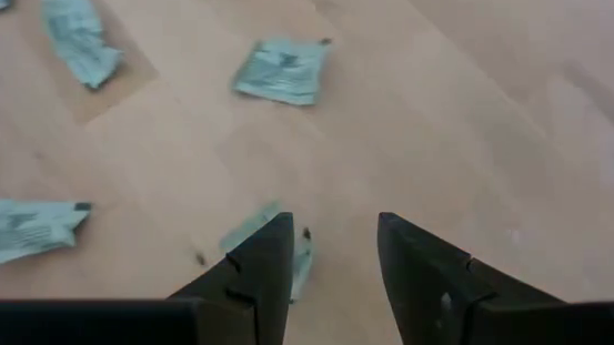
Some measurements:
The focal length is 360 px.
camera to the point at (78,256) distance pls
159 mm.
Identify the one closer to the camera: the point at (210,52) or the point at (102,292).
The point at (102,292).
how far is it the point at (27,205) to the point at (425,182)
188 mm.
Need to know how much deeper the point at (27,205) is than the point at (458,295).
101 mm.
